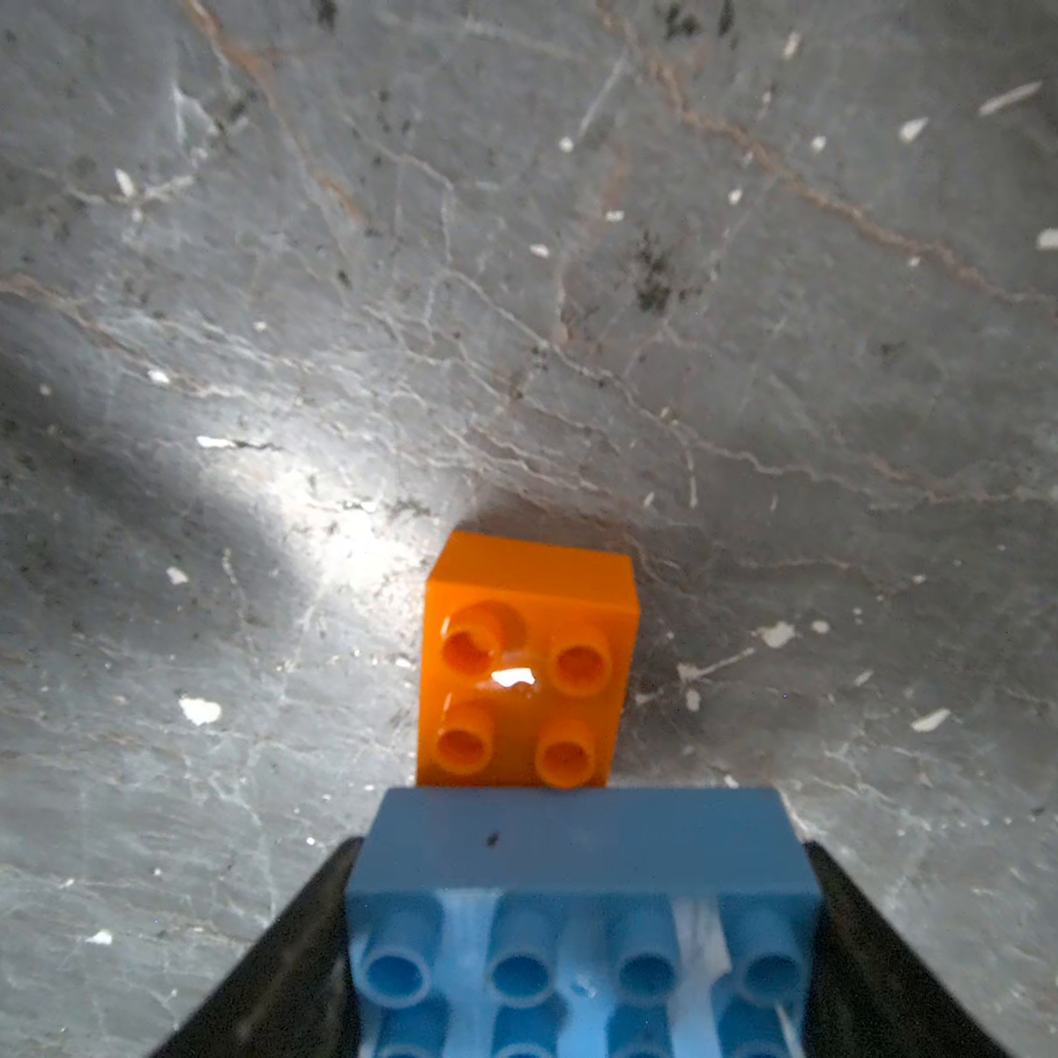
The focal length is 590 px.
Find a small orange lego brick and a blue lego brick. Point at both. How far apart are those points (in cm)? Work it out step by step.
Small orange lego brick: at (533, 611), depth ≈ 8.8 cm
Blue lego brick: at (575, 923), depth ≈ 7.7 cm
Gap in the image plane ≈ 3.7 cm
Depth gap = 8.8 - 7.7 = 1.1 cm
Straight-line distance = √(gap in the image plane² + depth gap²) = √(3.7² + 1.1²) = 3.9 cm
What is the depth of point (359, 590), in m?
0.107
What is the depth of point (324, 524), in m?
0.102
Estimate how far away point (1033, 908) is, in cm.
13.4
